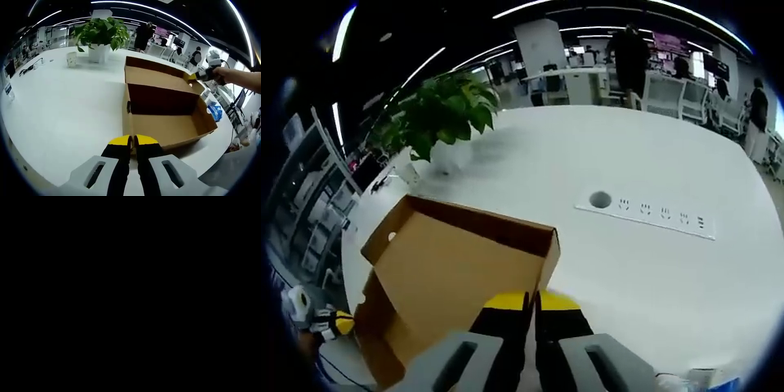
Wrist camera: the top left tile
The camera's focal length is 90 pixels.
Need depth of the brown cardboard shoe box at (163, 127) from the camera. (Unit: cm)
In this image, the depth of the brown cardboard shoe box at (163, 127) is roughly 23.3 cm.
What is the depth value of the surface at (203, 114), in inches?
The estimated depth of the surface at (203, 114) from the camera is 9.4 in.
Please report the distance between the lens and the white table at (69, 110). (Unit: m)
Measured from the camera, the white table at (69, 110) is 0.205 m away.
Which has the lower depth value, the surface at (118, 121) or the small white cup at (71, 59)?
Between the small white cup at (71, 59) and the surface at (118, 121), the nearer to the camera turns out to be the surface at (118, 121).
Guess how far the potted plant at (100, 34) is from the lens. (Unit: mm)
In camera coordinates, the potted plant at (100, 34) has a depth of 325 mm.
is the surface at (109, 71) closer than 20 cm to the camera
No
